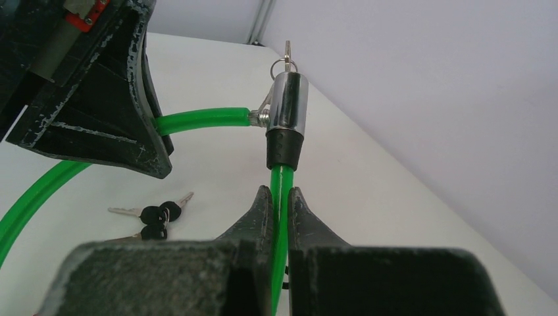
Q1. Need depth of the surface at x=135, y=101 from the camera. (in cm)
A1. 14.5 cm.

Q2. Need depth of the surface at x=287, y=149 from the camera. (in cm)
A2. 14.7 cm.

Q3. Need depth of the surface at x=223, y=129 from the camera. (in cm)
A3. 45.4 cm.

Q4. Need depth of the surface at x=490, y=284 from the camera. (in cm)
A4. 3.1 cm.

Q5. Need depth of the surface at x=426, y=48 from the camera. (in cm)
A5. 56.2 cm.

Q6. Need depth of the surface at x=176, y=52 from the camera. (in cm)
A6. 58.2 cm.

